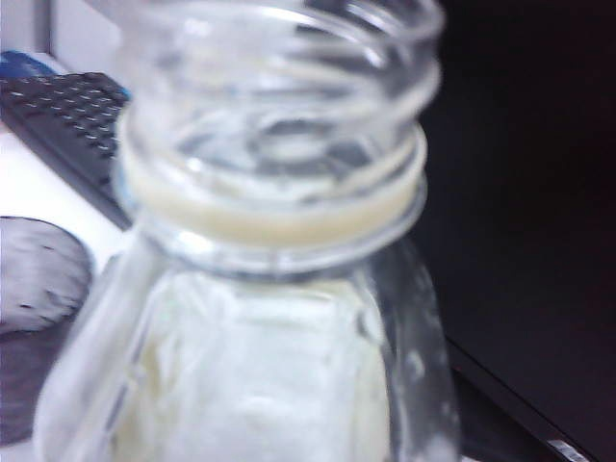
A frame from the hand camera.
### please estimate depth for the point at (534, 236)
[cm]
Around 20.3 cm

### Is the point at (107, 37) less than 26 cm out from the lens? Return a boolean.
False

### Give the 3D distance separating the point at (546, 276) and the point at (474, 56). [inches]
Around 4.2 in

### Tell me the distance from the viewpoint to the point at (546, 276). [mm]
Around 206 mm

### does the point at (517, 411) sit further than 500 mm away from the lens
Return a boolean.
False

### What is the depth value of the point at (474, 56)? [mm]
Around 193 mm

